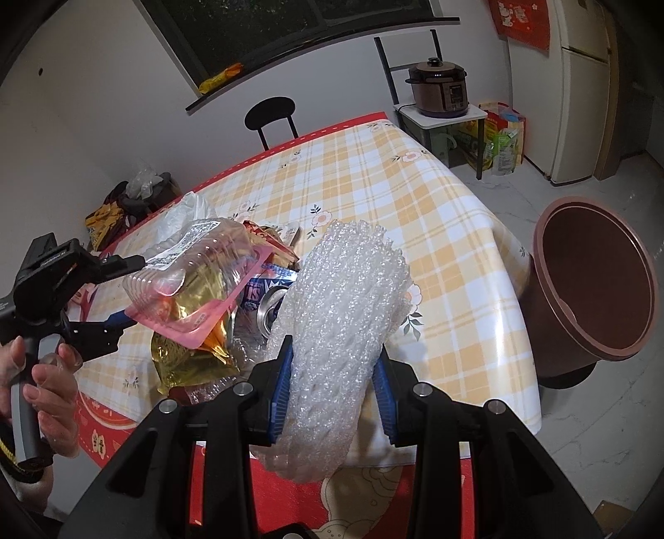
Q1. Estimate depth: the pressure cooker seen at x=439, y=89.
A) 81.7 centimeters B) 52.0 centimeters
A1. A)

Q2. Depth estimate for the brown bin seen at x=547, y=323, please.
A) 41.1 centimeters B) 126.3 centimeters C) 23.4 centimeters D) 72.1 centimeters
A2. C)

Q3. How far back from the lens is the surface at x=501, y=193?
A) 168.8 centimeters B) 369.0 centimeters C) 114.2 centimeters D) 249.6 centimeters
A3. C)

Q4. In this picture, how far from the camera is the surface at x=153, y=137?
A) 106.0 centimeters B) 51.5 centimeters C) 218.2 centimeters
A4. A)

